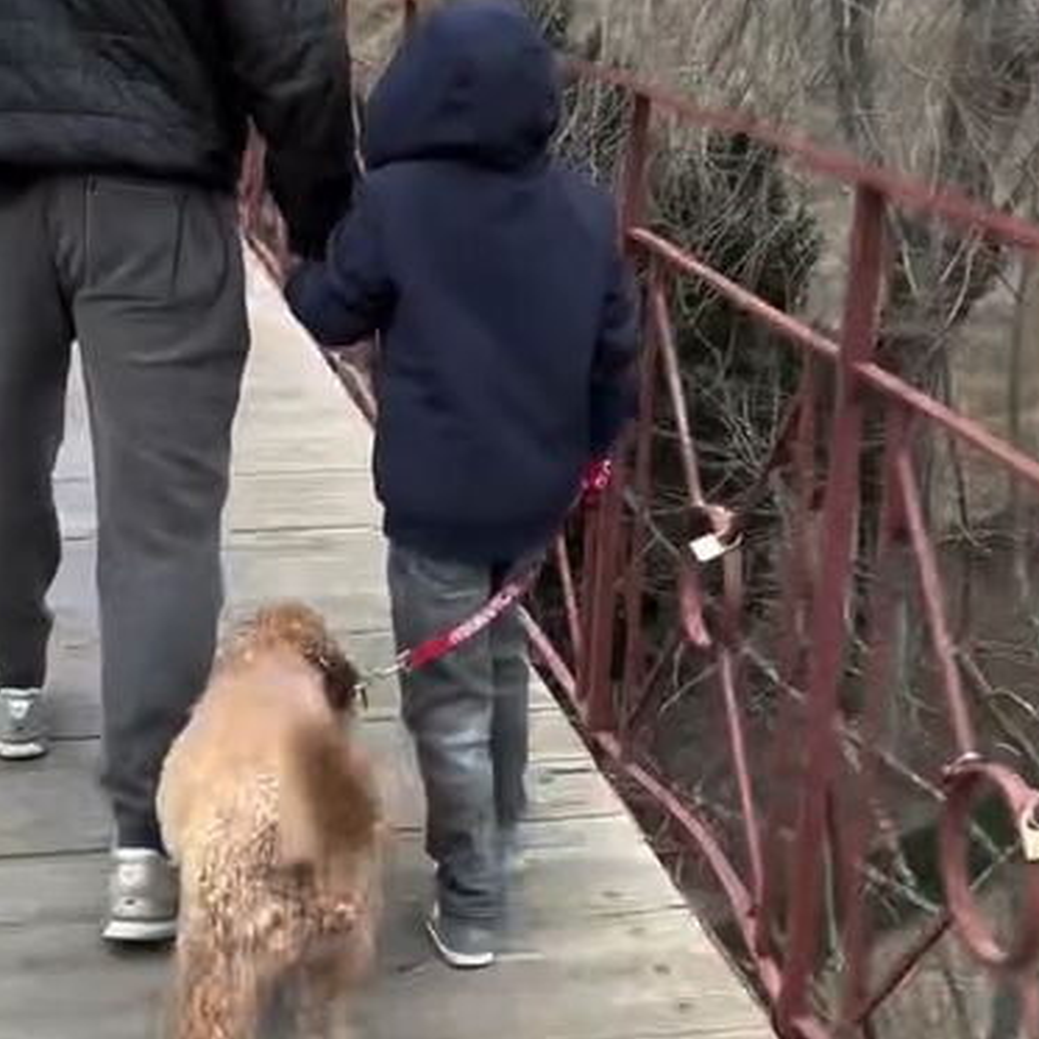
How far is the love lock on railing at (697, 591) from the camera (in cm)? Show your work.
Edge pixels: (719, 507), (703, 651)
Real size: about 20.4 cm
Size in pixels = sqrt((719 - 703)^2 + (651 - 507)^2) = 145 px
Focal length: about 2300 px
Depth = focal length * real size / size in pixels = 2300 * 20.4 / 145 = 323.6 cm
